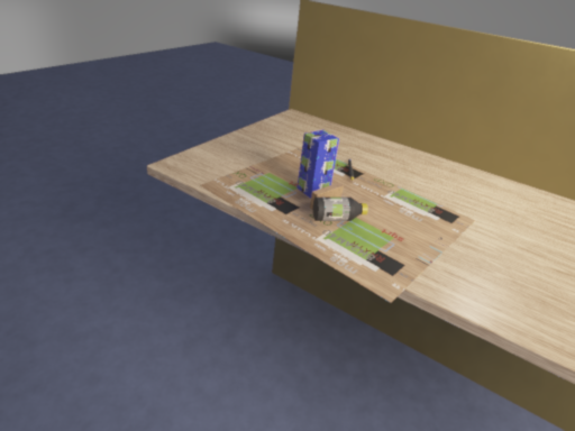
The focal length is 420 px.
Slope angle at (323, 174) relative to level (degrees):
90°
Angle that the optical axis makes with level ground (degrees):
33°
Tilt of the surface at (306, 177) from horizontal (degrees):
90°
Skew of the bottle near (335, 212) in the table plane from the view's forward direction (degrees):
78°
